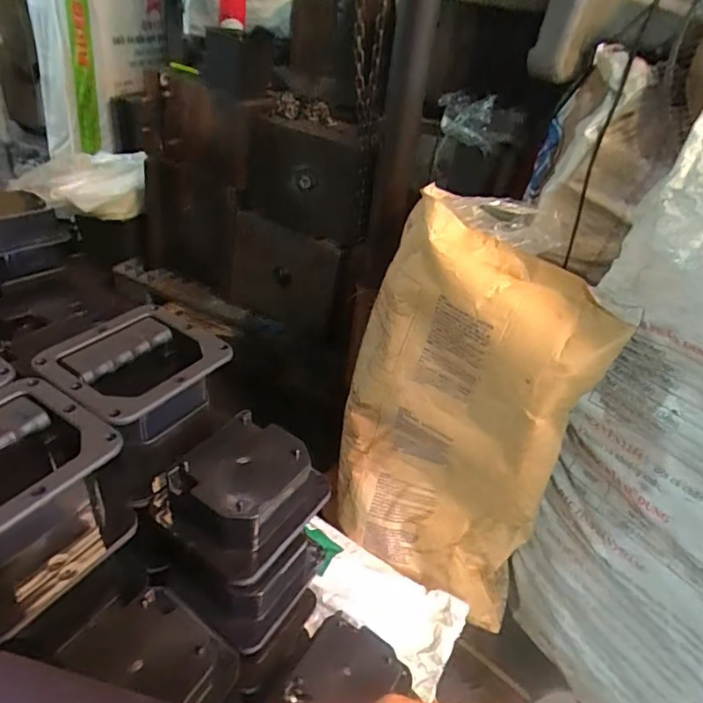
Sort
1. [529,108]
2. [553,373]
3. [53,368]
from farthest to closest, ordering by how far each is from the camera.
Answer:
1. [529,108]
2. [553,373]
3. [53,368]

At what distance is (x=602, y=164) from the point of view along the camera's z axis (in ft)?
2.547

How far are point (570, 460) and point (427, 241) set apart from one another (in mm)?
388

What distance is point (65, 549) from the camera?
457mm

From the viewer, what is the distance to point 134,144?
163.1 cm

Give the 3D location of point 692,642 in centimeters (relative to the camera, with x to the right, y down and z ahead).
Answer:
(41.4, 35.4, 63.7)

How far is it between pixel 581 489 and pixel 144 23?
225.3 cm

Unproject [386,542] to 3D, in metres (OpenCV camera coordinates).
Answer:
(0.059, 0.322, 0.885)

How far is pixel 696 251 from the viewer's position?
545 millimetres

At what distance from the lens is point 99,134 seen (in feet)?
6.528

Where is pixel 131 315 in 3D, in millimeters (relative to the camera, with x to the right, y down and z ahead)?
(-244, -39, 582)

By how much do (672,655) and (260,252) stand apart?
1.205 m

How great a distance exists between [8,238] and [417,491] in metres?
0.828

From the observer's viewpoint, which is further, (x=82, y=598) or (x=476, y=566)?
(x=476, y=566)

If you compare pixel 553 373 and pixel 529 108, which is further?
pixel 529 108

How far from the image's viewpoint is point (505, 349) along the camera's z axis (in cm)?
66.9

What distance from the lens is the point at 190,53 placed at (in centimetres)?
194.9

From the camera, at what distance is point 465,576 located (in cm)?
86.3

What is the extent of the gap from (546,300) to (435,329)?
0.148 metres

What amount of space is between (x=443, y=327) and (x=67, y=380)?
0.453 metres

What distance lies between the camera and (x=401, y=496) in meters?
0.875

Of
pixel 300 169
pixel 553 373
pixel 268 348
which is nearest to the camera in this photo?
pixel 553 373

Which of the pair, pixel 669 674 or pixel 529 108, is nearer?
pixel 669 674
